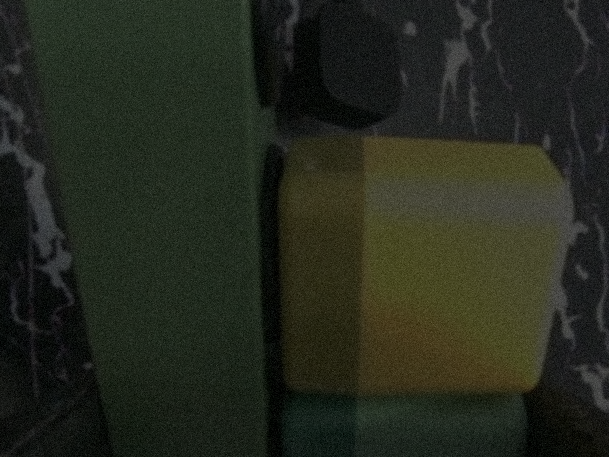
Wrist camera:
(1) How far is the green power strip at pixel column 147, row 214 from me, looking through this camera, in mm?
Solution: 96
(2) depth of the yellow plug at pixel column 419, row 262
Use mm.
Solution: 102
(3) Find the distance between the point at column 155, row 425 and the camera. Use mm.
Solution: 111
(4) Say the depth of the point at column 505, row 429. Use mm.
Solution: 112
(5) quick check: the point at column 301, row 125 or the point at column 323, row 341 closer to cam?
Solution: point at column 323, row 341
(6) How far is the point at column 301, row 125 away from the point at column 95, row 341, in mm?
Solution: 165
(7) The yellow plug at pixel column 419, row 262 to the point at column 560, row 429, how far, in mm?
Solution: 33
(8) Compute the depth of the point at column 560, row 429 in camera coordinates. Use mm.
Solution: 101
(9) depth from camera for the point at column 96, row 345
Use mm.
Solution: 105
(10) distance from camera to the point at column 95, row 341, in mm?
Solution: 105
